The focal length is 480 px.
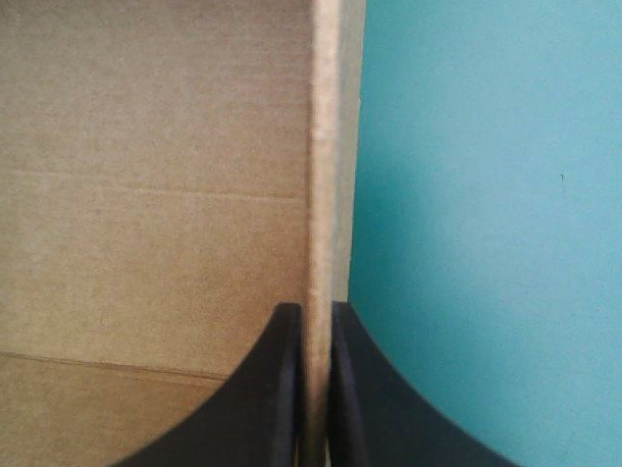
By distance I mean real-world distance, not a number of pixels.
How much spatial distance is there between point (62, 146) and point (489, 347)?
0.766 feet

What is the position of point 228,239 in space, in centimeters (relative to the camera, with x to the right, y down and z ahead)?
(-3.3, 0.2, 19.2)

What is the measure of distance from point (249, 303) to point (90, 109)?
0.10m

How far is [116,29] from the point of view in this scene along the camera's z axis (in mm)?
177

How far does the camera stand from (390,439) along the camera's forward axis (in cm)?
6.8

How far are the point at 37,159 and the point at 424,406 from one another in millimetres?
176

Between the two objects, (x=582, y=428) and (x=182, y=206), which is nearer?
(x=182, y=206)

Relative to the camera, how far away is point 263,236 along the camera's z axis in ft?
0.62

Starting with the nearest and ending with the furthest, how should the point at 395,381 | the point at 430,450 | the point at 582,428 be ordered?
1. the point at 430,450
2. the point at 395,381
3. the point at 582,428

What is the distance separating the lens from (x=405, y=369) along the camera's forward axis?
0.931 ft

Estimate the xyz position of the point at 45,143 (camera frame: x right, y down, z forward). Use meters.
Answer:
(-0.103, -0.035, 0.188)

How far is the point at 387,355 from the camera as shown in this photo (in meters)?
0.29

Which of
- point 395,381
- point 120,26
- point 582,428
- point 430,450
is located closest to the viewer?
point 430,450

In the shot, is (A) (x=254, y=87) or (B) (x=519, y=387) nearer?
(A) (x=254, y=87)

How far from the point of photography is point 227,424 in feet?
0.23

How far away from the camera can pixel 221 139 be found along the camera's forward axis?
18.4cm

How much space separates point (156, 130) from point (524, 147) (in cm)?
20.7

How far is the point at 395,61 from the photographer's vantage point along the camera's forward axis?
0.31m

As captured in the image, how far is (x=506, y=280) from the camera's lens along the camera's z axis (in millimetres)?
275

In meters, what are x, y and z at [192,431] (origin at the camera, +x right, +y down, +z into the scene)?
(-0.016, 0.027, 0.069)

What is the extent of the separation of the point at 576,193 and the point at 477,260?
6.5cm

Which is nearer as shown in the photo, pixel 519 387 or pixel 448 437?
pixel 448 437
